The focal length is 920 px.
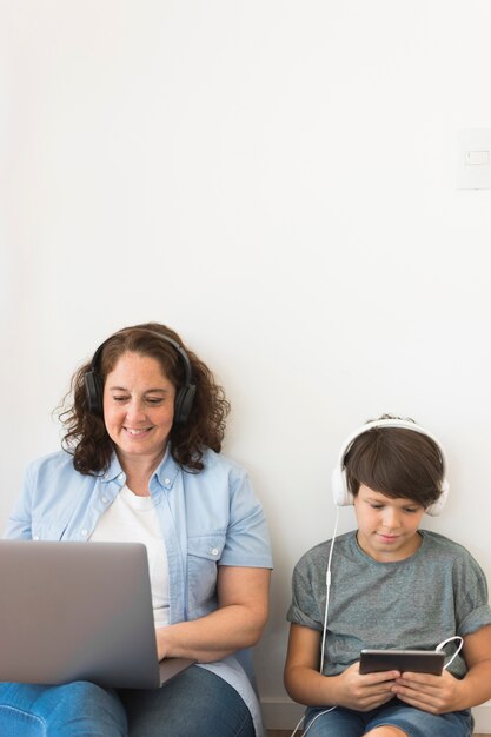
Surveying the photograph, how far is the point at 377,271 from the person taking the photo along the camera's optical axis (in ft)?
6.25

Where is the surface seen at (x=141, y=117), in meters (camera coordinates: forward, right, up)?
(1.93, -0.22, 0.53)

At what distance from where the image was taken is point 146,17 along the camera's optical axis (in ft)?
6.31

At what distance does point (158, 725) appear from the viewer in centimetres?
154

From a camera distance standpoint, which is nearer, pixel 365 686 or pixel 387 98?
pixel 365 686

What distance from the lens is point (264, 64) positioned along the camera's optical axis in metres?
1.91

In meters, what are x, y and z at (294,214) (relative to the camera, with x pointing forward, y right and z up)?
(1.92, 0.10, 0.32)

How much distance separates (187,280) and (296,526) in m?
0.57

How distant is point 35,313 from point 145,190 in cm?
35

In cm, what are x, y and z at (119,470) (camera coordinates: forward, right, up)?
(184, -25, -20)

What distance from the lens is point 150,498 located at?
6.02ft

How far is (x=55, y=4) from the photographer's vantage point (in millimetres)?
1935

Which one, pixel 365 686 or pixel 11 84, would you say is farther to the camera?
pixel 11 84

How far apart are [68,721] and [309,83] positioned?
130 centimetres

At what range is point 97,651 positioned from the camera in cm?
144

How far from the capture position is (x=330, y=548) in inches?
72.4

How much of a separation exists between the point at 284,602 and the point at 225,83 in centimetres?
111

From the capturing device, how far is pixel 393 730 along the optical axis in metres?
1.50

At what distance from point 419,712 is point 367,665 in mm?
139

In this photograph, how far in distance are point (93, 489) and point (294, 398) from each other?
458 mm

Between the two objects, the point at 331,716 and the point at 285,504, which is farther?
the point at 285,504
